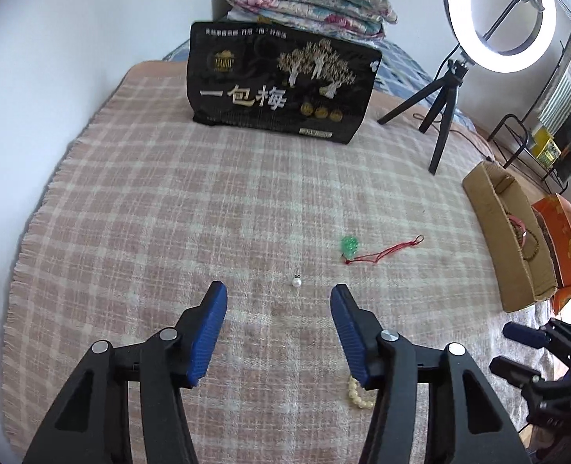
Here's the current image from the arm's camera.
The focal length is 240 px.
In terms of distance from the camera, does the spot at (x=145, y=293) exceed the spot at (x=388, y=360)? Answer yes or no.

yes

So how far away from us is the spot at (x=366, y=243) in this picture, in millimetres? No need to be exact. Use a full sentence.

The distance from the camera to the spot at (x=366, y=243) is 251 mm.

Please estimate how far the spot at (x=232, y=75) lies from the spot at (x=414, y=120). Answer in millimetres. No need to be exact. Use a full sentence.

The Euclidean distance from the spot at (x=232, y=75) to the spot at (x=414, y=120) measures 399 mm.

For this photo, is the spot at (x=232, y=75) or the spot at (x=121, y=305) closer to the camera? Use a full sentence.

Comparing the spot at (x=232, y=75) and the spot at (x=121, y=305), the smaller distance from the camera belongs to the spot at (x=121, y=305).

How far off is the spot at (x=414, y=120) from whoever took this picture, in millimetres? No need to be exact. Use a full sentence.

The distance from the camera to the spot at (x=414, y=120) is 434 mm.

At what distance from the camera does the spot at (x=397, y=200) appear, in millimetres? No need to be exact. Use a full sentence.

From where the picture was taken, the spot at (x=397, y=200) is about 292 mm away.

